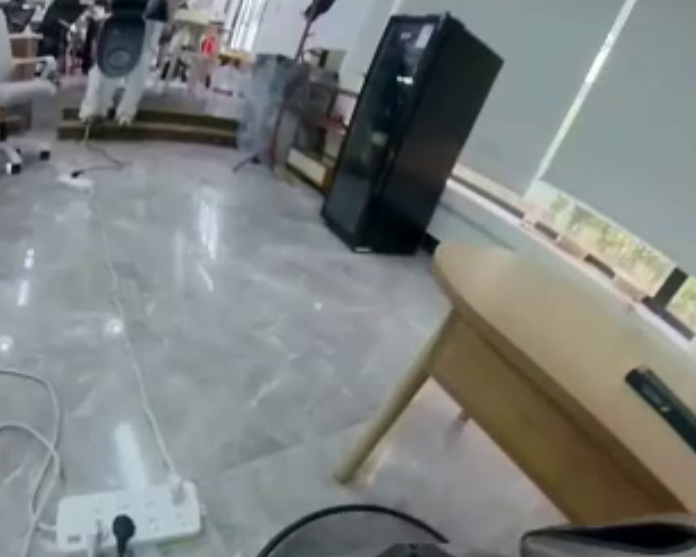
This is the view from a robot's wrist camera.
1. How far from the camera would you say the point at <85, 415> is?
54.8 centimetres
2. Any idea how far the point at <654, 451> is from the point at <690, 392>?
31.1 centimetres
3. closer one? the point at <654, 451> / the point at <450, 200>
the point at <654, 451>
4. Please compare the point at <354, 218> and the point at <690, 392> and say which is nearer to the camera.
the point at <690, 392>
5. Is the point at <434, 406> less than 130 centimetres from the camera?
yes
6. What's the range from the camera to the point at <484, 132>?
189.7 centimetres
